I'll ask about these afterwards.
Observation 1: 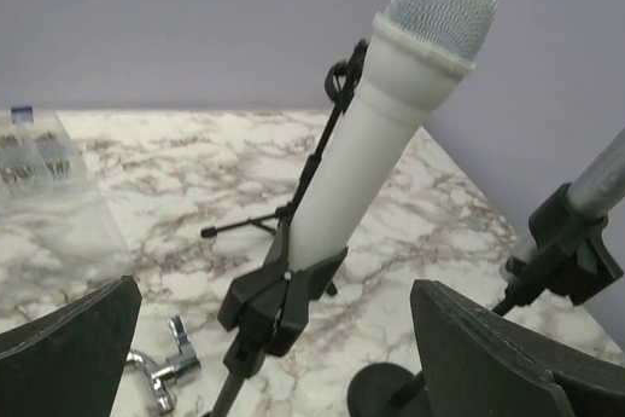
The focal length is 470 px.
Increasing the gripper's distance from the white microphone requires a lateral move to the left.
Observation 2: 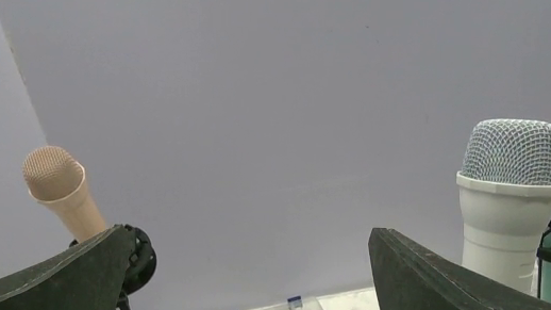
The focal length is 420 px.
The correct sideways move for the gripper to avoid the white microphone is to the left.
